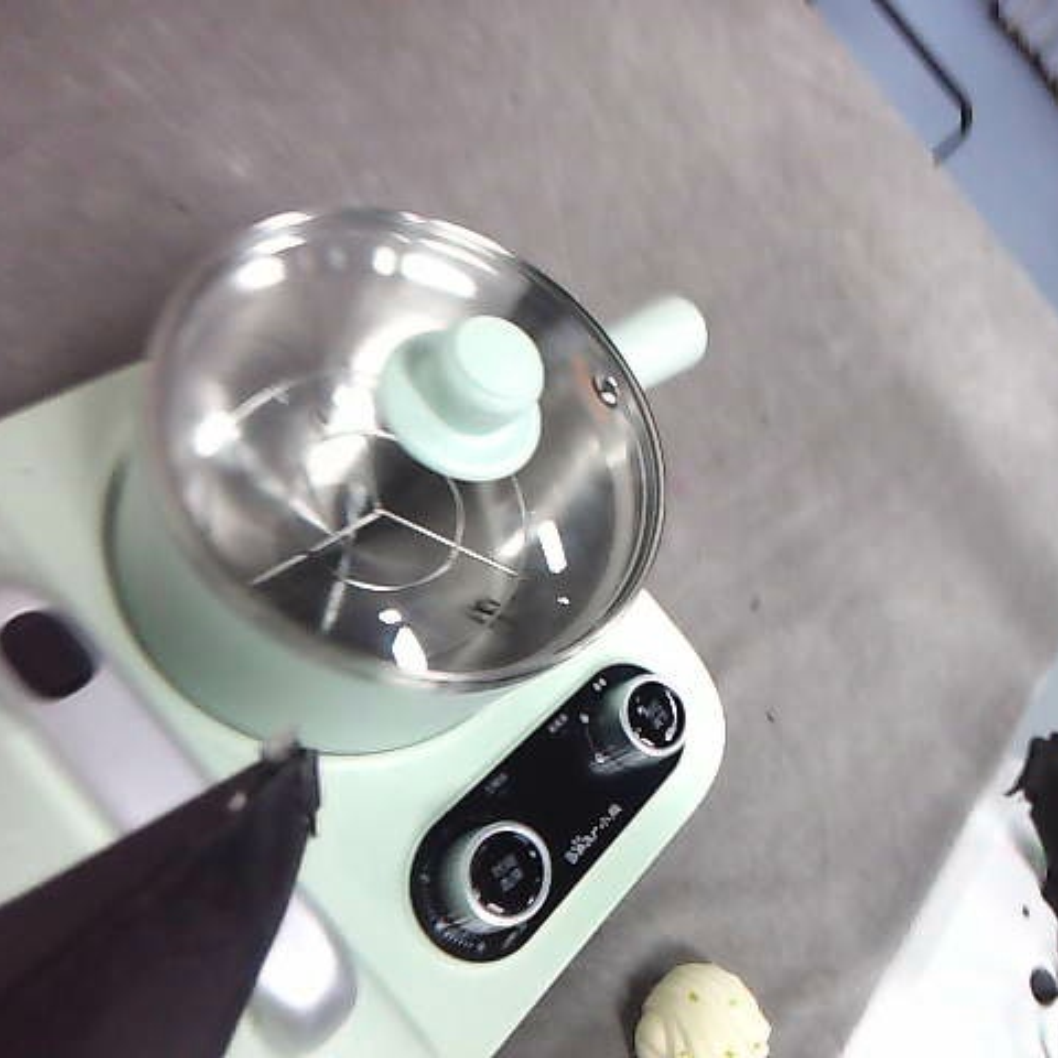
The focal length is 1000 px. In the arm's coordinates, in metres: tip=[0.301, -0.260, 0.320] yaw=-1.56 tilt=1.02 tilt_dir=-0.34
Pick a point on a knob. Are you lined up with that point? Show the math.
Knob: pixel (494, 880)
Where the gripper would land if lowered vertically: (344, 980)
Offset right in the image ~ 0.051 m
Offset up in the image ~ 0.038 m
Image right, in the arm's axes = (cos(yaw), sin(yaw)) = (cos(-1.56), sin(-1.56)) = (0.011, -1.000)
Image up, in the arm's axes = (-sin(yaw), cos(yaw)) = (1.000, 0.011)
Move = offset right * image right + offset up * image up = 0.051 * (0.011, -1.000) + 0.038 * (1.000, 0.011) = (0.039, -0.051) m
Target = tip + move = (0.301, -0.260) + (0.039, -0.051) = (0.340, -0.311) m
Length of the move = sqrt(0.039**2 + (-0.051)**2) = 0.064 m
Lined up (within 0.02 m)? 0.064 >= 0.02, so no
